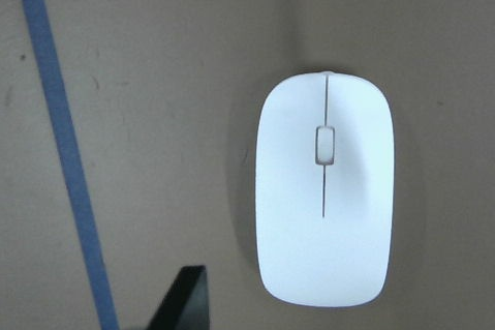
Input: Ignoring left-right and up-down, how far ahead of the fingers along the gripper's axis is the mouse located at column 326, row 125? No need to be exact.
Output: 5 centimeters.
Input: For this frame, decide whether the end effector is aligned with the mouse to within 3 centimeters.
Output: No.
